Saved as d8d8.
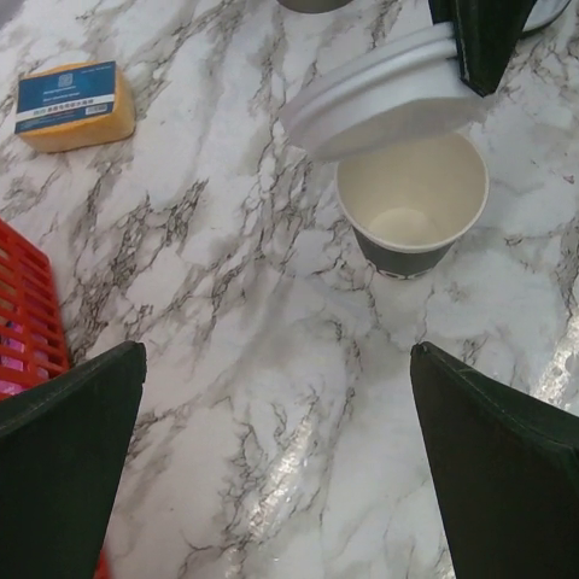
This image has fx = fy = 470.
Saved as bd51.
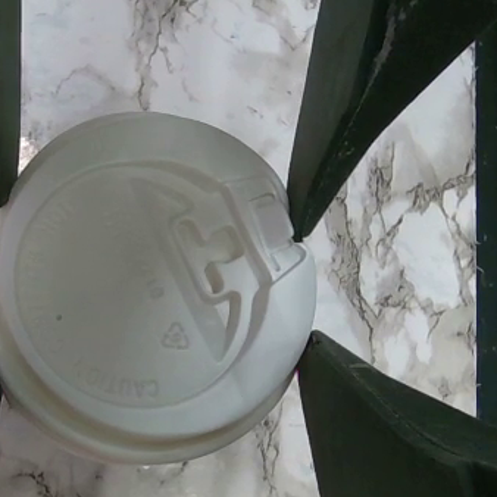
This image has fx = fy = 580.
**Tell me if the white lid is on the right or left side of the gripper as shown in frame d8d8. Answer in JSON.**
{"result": "right"}

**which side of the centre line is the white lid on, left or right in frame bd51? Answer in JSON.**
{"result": "left"}

